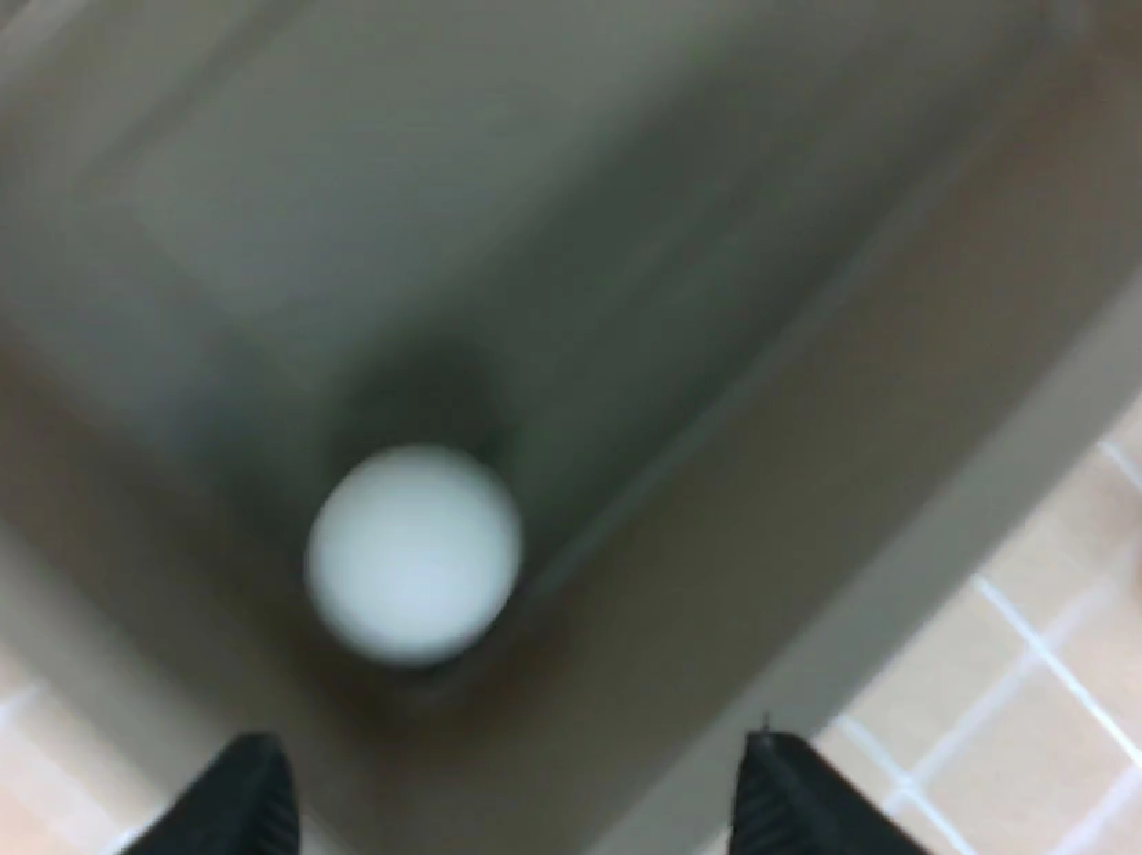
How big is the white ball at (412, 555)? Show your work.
Actual size ≈ 4.5 cm
Opposite edges: (352, 646), (475, 461)
Size in the image = √((475 - 352)² + (646 - 461)²) = 222 px
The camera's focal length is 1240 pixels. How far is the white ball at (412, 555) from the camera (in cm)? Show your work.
Depth = focal length · actual size / size in the image = 1240 · 4.5 / 222 = 25.1 cm
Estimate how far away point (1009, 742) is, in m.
0.301
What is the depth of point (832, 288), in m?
0.292
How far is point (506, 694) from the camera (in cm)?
26.5
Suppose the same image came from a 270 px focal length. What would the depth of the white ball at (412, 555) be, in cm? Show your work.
Depth = focal length · actual size / size in the image = 270 · 4.5 / 222 = 5.5 cm
